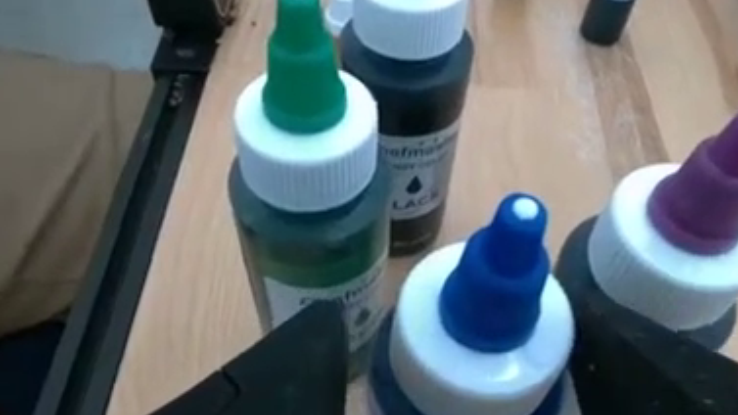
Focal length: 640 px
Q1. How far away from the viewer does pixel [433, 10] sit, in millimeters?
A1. 144

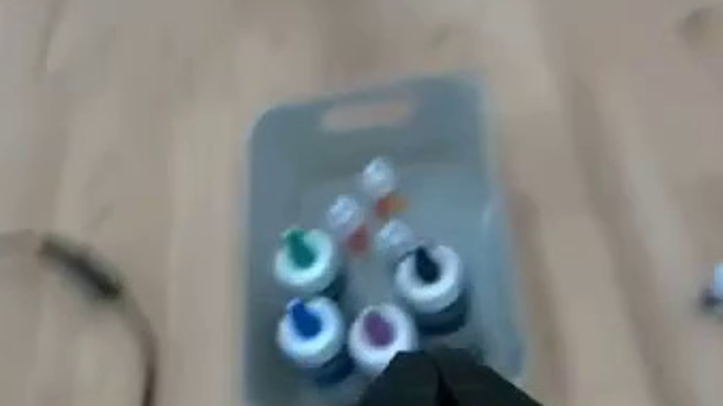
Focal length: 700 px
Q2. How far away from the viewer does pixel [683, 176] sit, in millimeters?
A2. 428

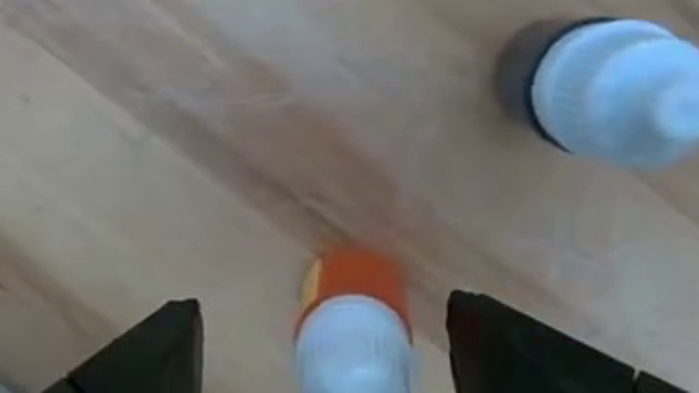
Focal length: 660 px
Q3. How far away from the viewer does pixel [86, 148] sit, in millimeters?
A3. 114

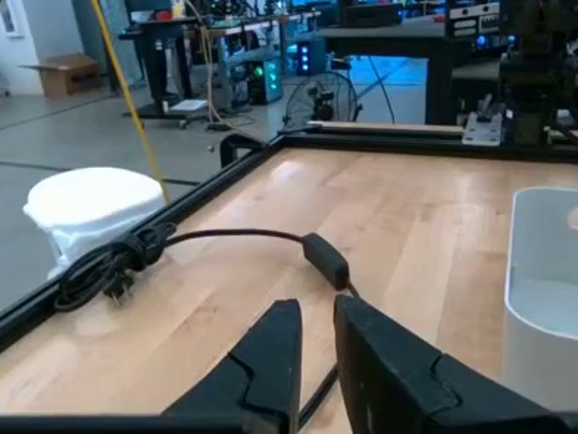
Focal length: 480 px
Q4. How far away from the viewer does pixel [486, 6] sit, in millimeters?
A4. 543

